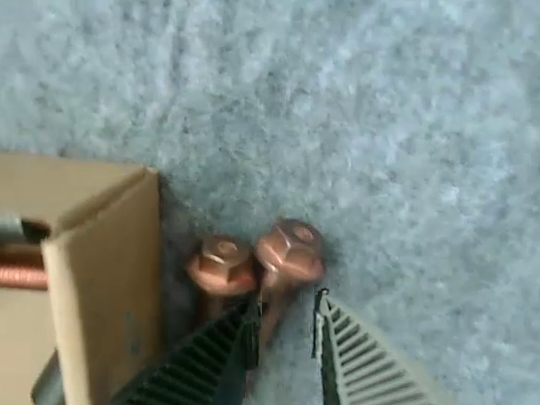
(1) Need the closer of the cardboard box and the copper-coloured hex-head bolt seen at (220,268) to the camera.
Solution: The cardboard box
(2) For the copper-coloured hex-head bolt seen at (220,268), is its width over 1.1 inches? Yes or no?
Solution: No
